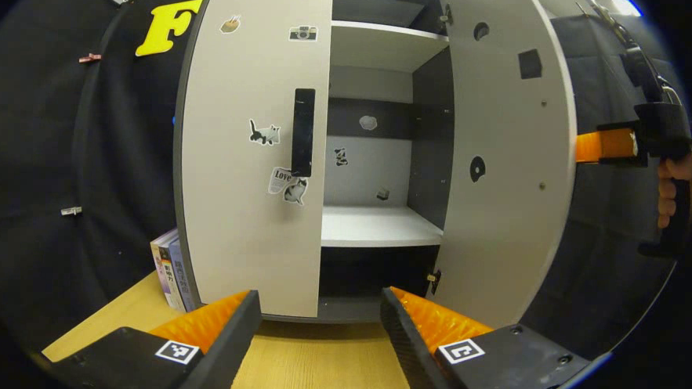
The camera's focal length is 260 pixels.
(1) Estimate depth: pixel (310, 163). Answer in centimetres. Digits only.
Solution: 35
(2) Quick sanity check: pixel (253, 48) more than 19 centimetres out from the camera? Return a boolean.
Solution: True
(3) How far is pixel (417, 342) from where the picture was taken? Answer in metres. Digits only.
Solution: 0.09
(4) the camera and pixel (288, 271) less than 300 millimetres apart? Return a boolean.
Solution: False
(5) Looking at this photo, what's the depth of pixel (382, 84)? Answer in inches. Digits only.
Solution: 25
